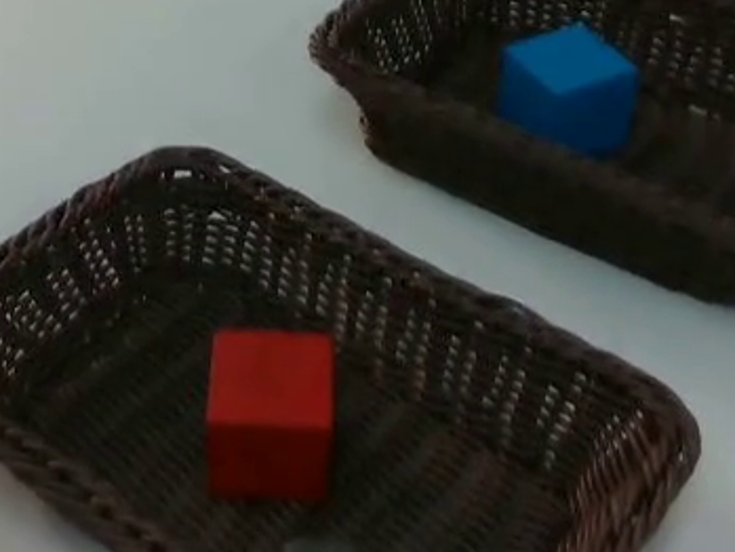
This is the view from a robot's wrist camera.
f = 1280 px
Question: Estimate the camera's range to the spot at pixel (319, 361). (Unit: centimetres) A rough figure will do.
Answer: 52 centimetres

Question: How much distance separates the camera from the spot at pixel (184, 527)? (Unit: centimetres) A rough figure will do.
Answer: 52 centimetres

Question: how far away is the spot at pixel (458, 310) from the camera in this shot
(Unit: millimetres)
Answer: 550 millimetres

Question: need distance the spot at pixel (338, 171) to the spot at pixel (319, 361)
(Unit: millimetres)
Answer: 216 millimetres

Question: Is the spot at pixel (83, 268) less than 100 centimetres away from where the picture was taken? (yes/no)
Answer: Yes

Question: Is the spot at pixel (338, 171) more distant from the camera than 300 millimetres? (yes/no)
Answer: Yes

